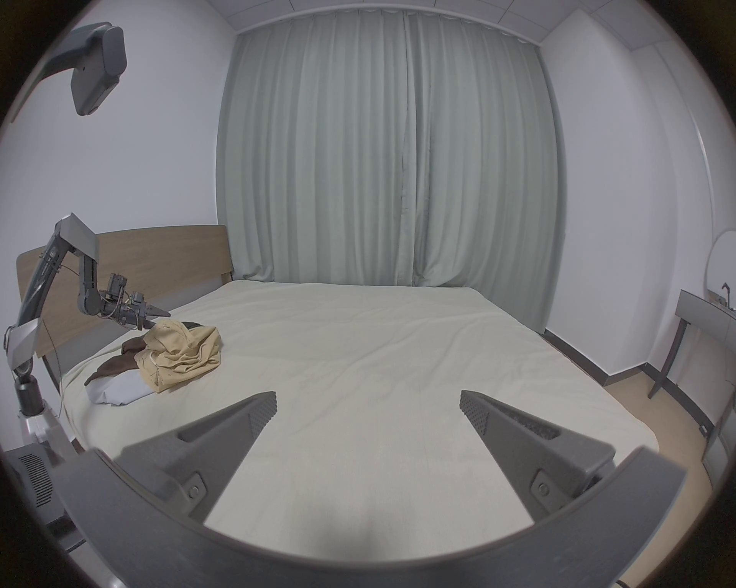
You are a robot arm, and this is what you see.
Along the viewing direction, how far away is point (459, 353)? Measure in mm. Number only. Answer: 620
does point (395, 126) sit further than 2000 mm away from the lens
Yes or no? Answer: No
Which one's further back, point (306, 192) or point (371, 372)? Answer: point (306, 192)
Give me the range from the camera to point (483, 244). Measure in mm. Number only. Answer: 1316
